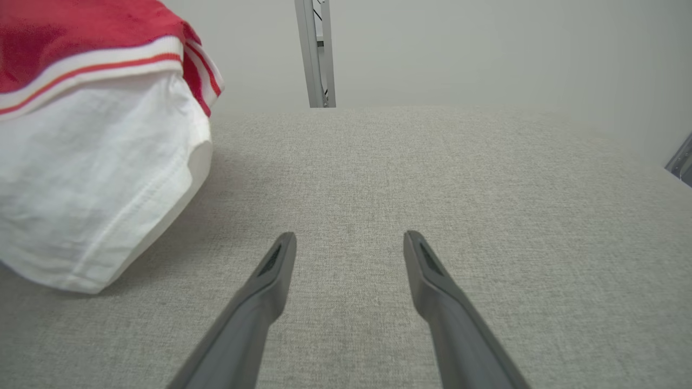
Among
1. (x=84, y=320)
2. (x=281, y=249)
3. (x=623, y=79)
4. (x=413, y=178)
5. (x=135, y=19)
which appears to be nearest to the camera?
(x=281, y=249)

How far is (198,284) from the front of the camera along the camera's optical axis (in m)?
0.16

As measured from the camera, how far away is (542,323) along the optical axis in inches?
5.42

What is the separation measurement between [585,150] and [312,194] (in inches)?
11.32

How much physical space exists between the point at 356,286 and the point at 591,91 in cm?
78.9

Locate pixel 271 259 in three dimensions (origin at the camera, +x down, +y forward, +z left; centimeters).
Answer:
(1.4, 8.8, 2.4)

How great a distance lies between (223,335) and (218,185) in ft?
0.62

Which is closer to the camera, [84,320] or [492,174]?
[84,320]

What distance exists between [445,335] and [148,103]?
0.16 m

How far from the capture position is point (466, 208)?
0.20 m

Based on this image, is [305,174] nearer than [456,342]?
No

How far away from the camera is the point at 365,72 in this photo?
617mm

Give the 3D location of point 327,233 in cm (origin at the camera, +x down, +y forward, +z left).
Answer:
(1.2, 18.2, 1.2)

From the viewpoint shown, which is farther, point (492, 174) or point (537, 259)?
point (492, 174)

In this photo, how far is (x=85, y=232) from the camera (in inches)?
5.09

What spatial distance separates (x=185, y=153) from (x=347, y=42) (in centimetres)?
57.3

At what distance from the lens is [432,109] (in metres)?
0.36

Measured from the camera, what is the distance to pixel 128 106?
0.12m

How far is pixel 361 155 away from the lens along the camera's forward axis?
0.847 ft

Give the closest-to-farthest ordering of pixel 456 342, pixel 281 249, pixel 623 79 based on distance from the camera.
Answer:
pixel 456 342
pixel 281 249
pixel 623 79

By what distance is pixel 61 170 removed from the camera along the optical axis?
0.386 feet

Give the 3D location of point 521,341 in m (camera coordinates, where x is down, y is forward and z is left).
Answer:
(0.064, 0.132, -0.089)

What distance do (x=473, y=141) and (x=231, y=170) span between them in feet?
0.80
